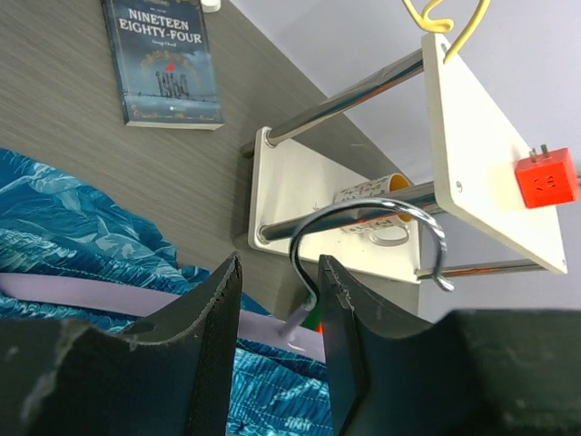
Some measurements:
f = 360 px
Q: Would the surface at column 182, row 154 be more than 9 inches from the camera in this shot?
A: yes
Q: Is the camera more than 50 inches away from the surface at column 300, row 91?
A: no
Q: Work out how far the surface at column 439, row 83 is from the camera's viewpoint.
A: approx. 13.6 inches
Q: From where the camera sits, does the surface at column 106, row 94 lie nearer than the surface at column 381, row 245?
A: yes
Q: Distance of the surface at column 152, row 105 from the lens?
A: approx. 19.4 inches
Q: If I'm looking through this camera, how far away is the surface at column 351, row 388?
A: approx. 3.1 inches
